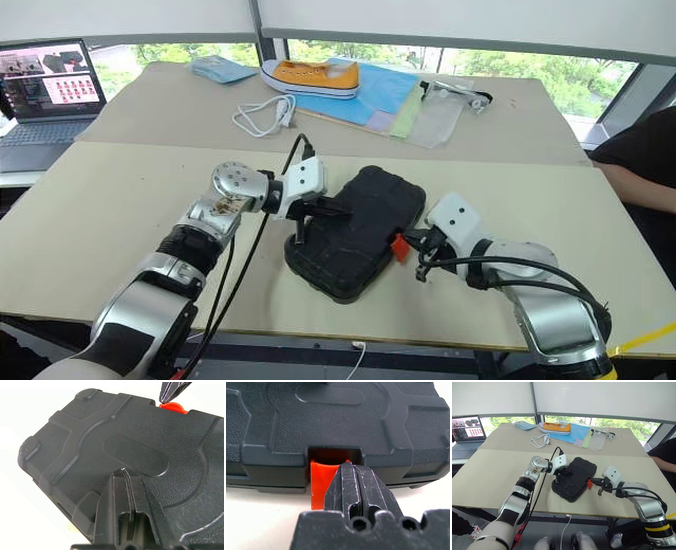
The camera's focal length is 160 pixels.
* **the small orange latch at (321, 477) z distance from camera (inches):** 4.2
* **the surface at (321, 437) z distance from camera (inches):** 4.4
* **the surface at (296, 425) z distance from camera (inches):** 4.5
* **the surface at (420, 445) z distance from camera (inches):** 4.8
* **the surface at (443, 450) z distance from camera (inches):** 4.9
